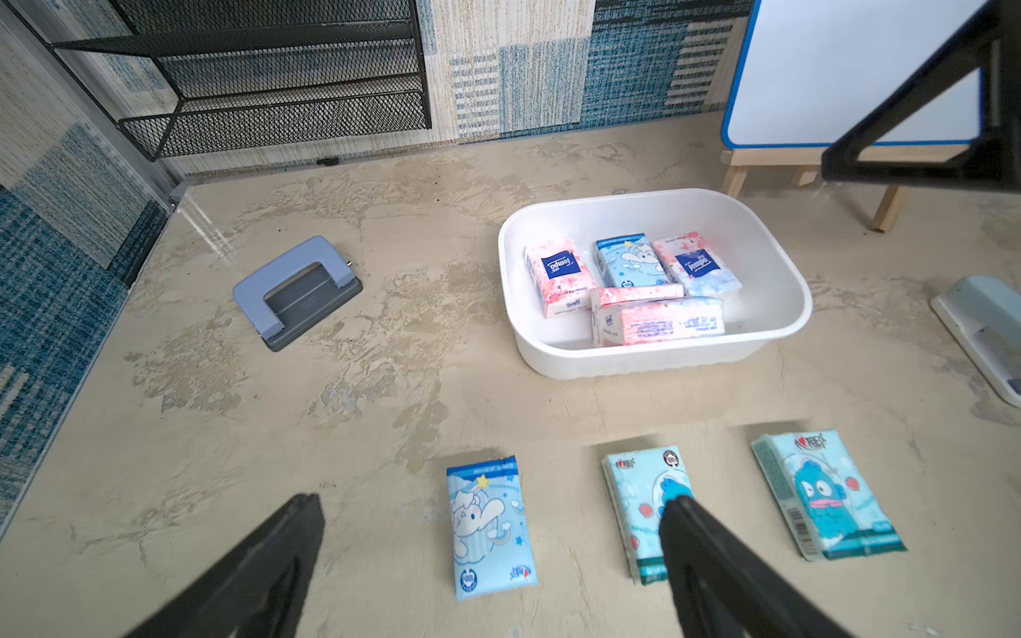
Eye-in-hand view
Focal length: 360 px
Of the two, the white storage box at column 767, row 311 and the tissue pack at column 838, row 523, the farther is the white storage box.
distance from the tissue pack at column 838, row 523 to the white storage box at column 767, row 311 is roughly 6 inches
The estimated width of the tissue pack at column 838, row 523 is 2 inches.
